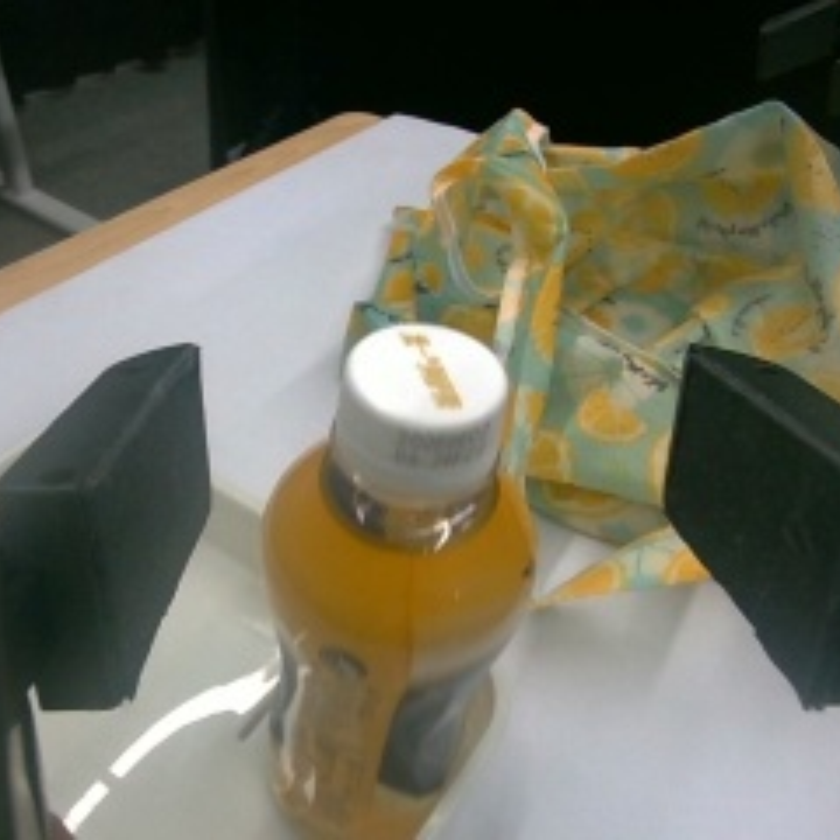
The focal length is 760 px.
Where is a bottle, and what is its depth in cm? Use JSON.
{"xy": [400, 533], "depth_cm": 14.4}
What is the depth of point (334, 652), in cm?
15.5
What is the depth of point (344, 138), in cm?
66.7
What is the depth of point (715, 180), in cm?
38.0
